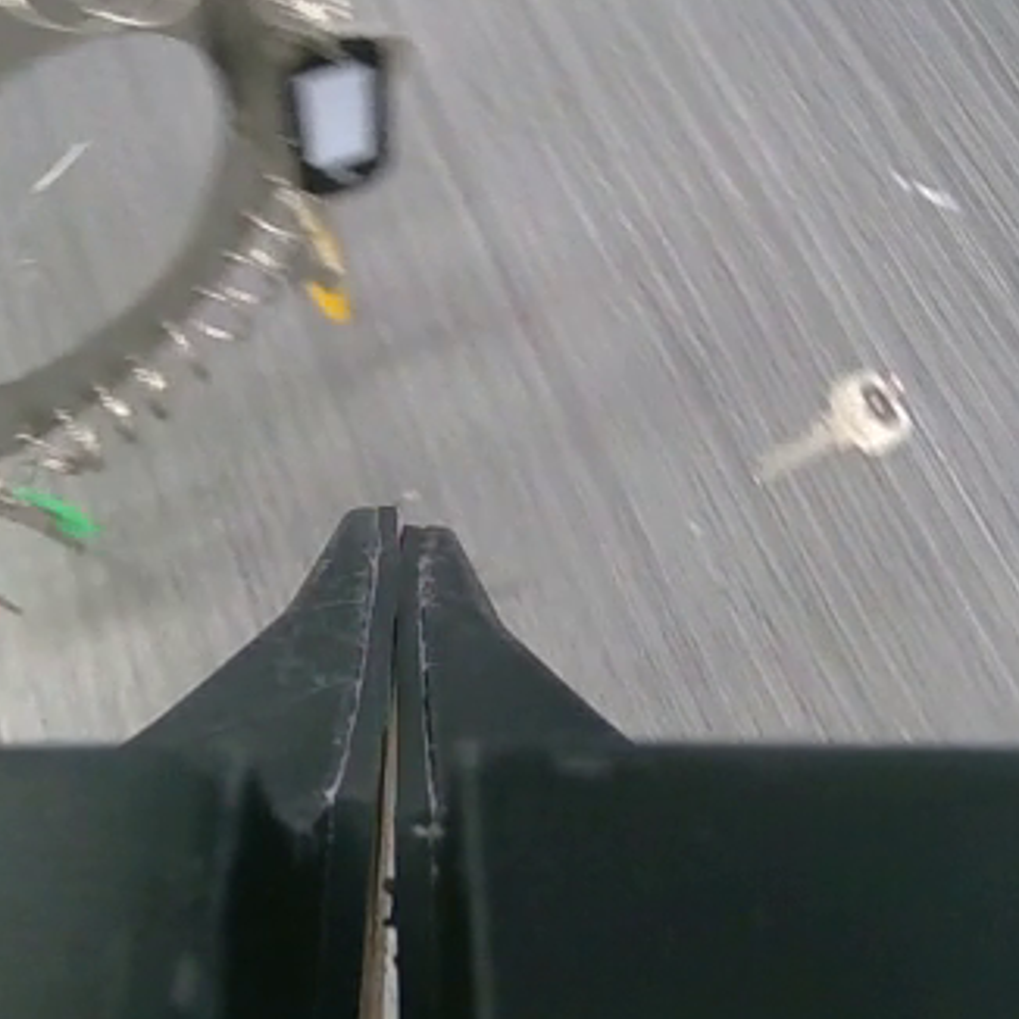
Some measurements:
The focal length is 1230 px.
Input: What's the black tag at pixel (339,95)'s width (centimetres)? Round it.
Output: 2 cm
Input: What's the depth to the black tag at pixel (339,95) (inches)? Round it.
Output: 8 in
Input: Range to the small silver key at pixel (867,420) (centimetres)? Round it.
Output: 37 cm
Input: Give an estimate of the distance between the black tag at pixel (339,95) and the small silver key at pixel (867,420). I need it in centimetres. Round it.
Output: 23 cm
